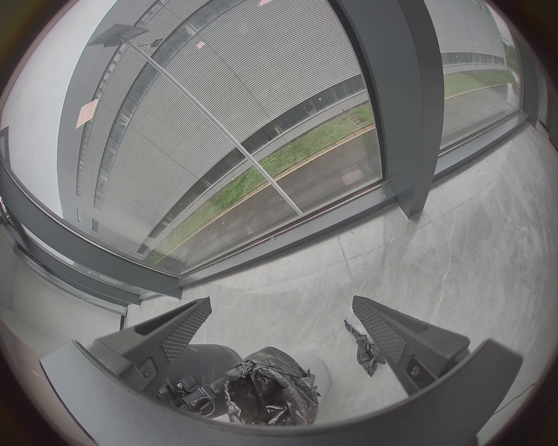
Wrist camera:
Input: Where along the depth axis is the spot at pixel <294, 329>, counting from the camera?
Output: Estimated at 0.475 metres.
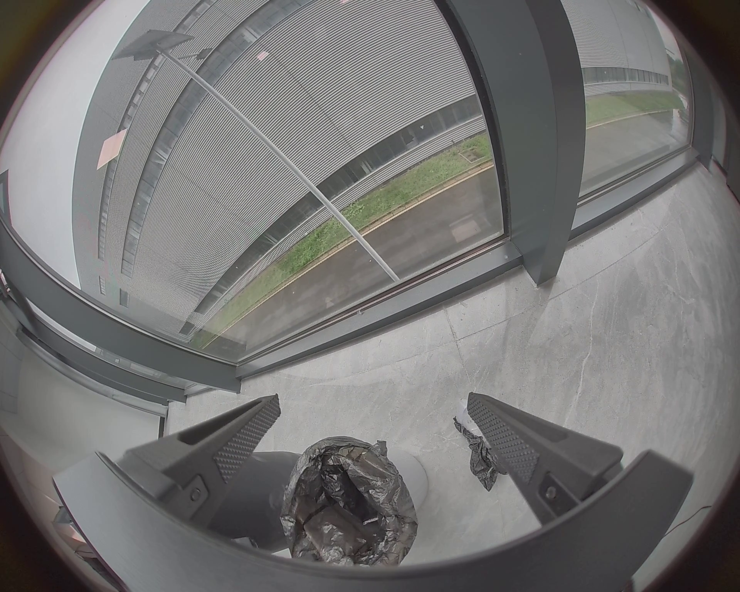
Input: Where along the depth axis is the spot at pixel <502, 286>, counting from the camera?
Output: Estimated at 0.487 metres.
